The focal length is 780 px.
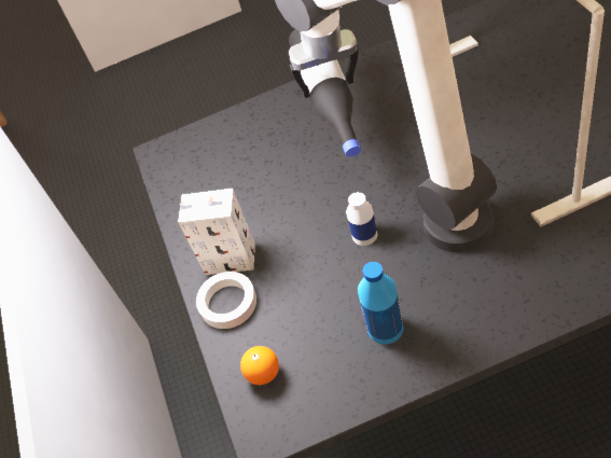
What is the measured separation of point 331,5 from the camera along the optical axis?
122.3cm

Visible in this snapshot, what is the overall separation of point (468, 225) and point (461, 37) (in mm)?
562

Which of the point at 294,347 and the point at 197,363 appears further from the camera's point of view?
the point at 197,363

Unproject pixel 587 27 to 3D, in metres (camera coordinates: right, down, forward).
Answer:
(0.602, -0.430, 1.689)

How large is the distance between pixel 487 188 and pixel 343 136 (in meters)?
0.281

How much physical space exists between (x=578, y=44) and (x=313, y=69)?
58.9cm

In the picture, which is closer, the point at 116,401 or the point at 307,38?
the point at 307,38

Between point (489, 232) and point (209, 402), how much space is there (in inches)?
40.91

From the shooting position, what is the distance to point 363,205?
1.379 meters

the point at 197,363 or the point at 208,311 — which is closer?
the point at 208,311

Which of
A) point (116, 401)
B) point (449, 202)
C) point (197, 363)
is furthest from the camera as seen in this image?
point (197, 363)

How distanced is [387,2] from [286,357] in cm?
61.3

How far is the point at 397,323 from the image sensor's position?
1284 millimetres

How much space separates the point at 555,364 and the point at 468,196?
868 millimetres

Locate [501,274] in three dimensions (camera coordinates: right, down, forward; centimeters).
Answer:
(33.8, 7.8, 135.8)

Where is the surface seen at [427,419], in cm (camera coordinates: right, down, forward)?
(30.5, 47.9, 197.0)

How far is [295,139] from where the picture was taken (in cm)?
165.5

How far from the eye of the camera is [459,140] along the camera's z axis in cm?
124.5

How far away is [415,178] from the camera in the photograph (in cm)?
152.6

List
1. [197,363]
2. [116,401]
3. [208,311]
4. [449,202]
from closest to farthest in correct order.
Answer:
[449,202] → [208,311] → [116,401] → [197,363]

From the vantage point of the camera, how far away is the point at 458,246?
4.536 ft

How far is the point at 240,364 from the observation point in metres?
1.297

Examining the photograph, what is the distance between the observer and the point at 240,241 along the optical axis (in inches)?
54.93
